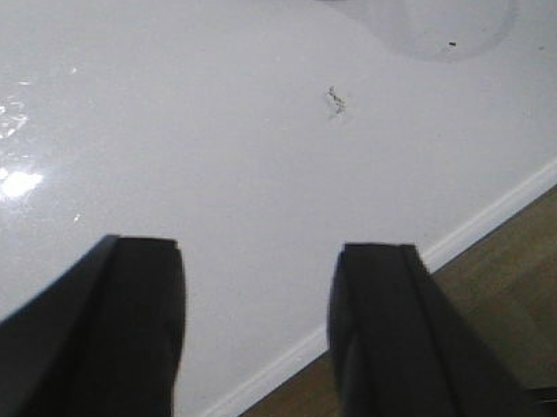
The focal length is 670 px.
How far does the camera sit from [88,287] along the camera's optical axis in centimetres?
9.8

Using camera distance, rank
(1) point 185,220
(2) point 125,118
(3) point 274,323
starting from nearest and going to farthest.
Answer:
(3) point 274,323
(1) point 185,220
(2) point 125,118

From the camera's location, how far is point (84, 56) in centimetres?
37.8

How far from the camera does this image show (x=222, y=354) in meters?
0.313

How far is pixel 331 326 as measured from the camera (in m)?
0.115

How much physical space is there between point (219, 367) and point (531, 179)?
0.179 m

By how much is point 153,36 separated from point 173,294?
0.306 meters

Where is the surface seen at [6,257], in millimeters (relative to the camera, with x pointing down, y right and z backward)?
(24, -135, -335)

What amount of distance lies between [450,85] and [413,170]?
5.6cm

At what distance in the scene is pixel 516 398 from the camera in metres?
0.083

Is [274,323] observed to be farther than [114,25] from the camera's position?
No

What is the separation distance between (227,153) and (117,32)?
10.6cm

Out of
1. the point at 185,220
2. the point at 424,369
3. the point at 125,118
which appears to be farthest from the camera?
the point at 125,118

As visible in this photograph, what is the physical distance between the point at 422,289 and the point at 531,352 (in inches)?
40.35

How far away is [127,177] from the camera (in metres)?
0.350

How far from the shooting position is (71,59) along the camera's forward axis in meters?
0.378

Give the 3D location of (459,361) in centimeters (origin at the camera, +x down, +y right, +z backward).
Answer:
(1.9, 2.3, -8.8)

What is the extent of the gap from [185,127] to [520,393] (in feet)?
0.964

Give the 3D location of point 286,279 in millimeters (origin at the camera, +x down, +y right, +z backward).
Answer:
(34, 4, -327)

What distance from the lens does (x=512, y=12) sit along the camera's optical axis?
38.0 cm

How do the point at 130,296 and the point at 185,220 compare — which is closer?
the point at 130,296

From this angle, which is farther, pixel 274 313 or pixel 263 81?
pixel 263 81

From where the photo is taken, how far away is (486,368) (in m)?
0.088
